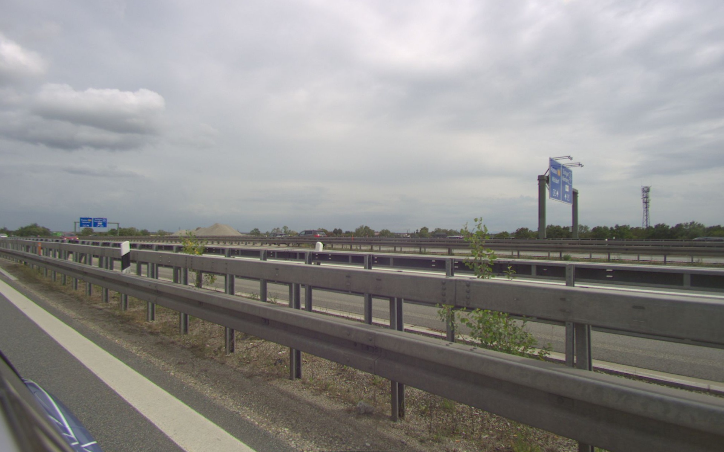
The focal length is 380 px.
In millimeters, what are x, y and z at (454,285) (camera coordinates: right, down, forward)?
(2568, 1556, 9863)

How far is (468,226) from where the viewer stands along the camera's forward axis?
13.6 ft

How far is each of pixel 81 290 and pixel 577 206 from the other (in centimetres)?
5240

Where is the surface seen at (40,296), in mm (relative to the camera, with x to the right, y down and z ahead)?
(-6952, 1532, 8273)

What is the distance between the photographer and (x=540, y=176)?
37.2 meters

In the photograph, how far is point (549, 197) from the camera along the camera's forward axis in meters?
37.8

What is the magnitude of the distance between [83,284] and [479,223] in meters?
11.4

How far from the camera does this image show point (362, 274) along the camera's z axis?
12413 mm

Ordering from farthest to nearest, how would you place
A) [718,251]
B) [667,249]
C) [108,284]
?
[667,249]
[718,251]
[108,284]

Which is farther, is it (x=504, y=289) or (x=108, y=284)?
(x=108, y=284)

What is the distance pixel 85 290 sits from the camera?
9212mm

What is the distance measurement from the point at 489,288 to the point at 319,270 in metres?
6.38

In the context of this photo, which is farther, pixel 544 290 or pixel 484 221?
pixel 544 290

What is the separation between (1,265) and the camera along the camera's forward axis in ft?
49.5

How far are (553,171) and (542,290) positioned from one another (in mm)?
34451

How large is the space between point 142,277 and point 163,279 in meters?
1.07

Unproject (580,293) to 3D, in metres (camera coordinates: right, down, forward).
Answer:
(5.00, 1.49, 8.41)

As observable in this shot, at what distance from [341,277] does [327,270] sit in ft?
6.73

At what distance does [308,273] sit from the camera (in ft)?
41.7

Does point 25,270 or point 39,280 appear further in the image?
point 25,270

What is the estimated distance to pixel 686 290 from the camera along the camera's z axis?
1751mm

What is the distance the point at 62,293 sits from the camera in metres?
8.79

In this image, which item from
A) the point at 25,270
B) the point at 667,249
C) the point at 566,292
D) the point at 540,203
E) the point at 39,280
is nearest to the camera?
the point at 566,292
